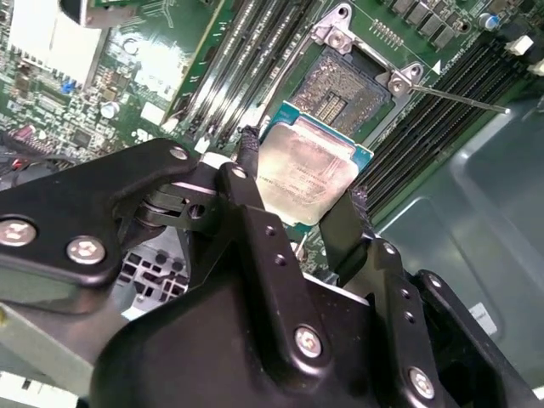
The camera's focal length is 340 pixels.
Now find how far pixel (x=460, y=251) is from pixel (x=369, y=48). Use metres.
approx 0.127 meters
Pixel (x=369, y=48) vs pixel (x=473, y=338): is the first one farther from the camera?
Yes.
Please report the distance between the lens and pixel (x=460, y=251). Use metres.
The camera is 0.192 meters from pixel (x=460, y=251).
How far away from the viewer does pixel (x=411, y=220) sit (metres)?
About 0.239 meters from the camera.
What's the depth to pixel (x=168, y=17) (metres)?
Looks like 0.190 meters.
